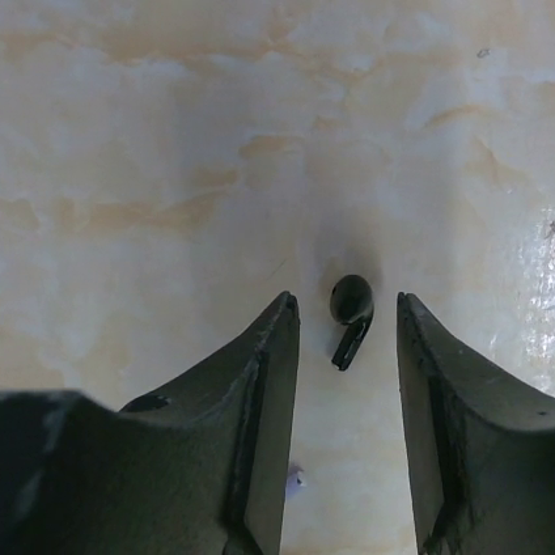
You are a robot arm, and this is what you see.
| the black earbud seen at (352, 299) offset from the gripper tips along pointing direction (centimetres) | 0.5 |
